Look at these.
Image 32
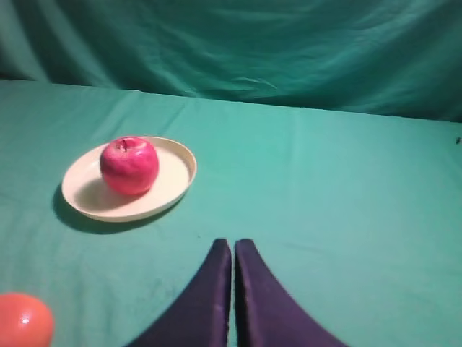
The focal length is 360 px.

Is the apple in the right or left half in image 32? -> left
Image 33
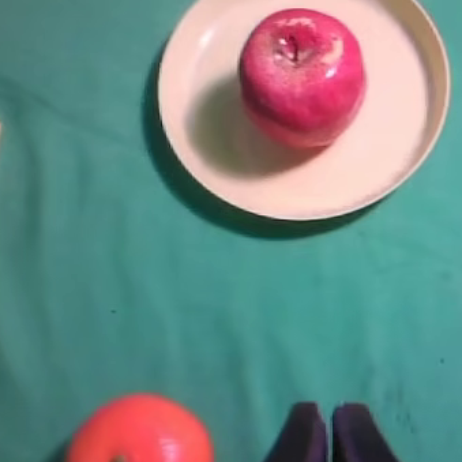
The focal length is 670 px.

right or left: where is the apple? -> right
